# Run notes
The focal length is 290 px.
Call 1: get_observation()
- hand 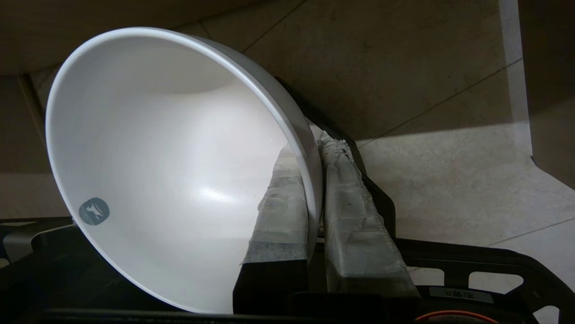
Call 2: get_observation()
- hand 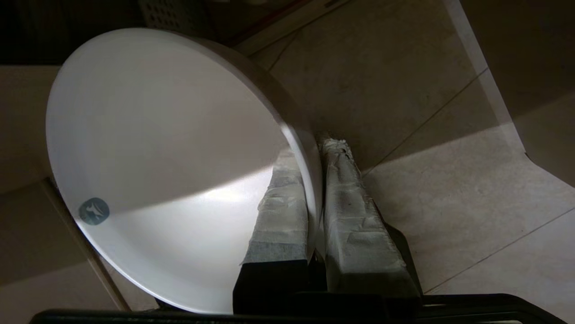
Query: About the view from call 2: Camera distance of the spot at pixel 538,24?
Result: about 31.2 cm
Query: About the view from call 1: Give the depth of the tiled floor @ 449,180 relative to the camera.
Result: about 62.4 cm
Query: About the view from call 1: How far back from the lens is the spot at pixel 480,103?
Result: about 56.2 cm
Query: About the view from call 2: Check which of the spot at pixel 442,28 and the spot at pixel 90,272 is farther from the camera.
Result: the spot at pixel 90,272
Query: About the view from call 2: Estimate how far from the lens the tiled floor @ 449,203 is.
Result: about 65.1 cm
